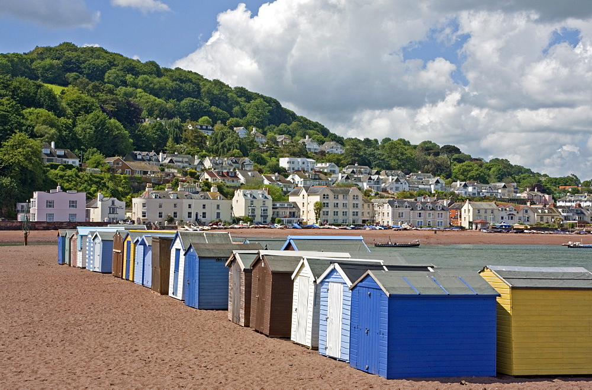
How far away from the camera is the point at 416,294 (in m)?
12.6

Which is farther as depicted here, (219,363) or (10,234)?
(10,234)

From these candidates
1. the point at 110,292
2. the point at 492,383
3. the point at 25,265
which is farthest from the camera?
the point at 25,265

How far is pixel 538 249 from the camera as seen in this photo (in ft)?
240

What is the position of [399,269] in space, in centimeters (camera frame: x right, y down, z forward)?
(266, 192, 1547)

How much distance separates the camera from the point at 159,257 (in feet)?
80.5

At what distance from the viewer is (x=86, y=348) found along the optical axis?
15047mm

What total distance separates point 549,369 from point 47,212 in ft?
238

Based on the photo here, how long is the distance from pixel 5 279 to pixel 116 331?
45.4ft

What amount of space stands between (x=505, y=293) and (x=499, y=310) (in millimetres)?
403

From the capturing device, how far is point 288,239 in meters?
22.2

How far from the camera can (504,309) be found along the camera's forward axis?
13.4 meters

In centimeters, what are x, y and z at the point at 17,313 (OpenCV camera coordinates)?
(-890, 379, 1930)

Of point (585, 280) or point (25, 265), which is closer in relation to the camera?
point (585, 280)

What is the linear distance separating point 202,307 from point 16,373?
28.2 feet

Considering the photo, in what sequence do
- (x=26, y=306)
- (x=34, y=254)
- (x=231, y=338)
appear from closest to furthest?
(x=231, y=338) → (x=26, y=306) → (x=34, y=254)

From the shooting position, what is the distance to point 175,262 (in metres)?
23.6

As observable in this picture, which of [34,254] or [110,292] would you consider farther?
[34,254]

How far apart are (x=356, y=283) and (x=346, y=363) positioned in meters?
1.97

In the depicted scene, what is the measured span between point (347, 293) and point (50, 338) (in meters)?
8.16

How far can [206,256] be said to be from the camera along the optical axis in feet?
68.8

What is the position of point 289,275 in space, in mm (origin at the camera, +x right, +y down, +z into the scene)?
(-172, 2214, 16672)

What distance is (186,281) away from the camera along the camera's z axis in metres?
22.1
